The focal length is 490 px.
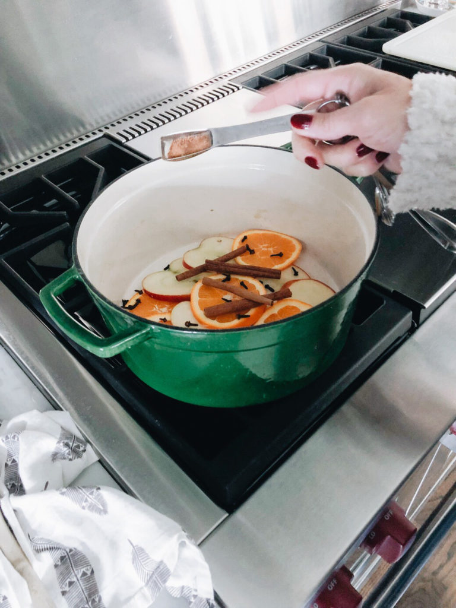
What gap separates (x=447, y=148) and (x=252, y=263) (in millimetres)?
271

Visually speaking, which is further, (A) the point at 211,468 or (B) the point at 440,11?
(B) the point at 440,11

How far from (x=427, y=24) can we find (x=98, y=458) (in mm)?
1079

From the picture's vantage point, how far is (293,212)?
0.69 metres

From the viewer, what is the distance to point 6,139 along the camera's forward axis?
2.68 ft

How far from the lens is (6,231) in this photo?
755 millimetres

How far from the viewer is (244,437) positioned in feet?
1.60

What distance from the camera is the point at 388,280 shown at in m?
0.63

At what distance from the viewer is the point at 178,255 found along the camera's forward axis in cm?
74

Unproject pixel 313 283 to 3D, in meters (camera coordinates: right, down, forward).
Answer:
(0.11, -0.03, 0.63)

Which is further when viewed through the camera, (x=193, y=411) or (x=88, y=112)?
(x=88, y=112)

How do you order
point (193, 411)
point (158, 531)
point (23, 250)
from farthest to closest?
point (23, 250) > point (193, 411) > point (158, 531)

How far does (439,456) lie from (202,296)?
1.11 ft

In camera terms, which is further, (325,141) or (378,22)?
(378,22)

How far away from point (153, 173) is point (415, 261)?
368 millimetres

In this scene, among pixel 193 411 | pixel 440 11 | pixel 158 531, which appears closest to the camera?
pixel 158 531

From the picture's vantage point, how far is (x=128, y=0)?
0.85 meters

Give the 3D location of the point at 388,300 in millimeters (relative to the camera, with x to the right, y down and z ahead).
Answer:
(199, -5, 608)

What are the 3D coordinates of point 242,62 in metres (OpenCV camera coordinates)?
(0.03, -0.53, 1.08)

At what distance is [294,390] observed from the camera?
511 mm

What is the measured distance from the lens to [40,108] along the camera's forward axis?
2.71ft

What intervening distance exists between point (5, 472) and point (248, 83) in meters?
0.86

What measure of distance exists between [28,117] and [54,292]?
0.48m
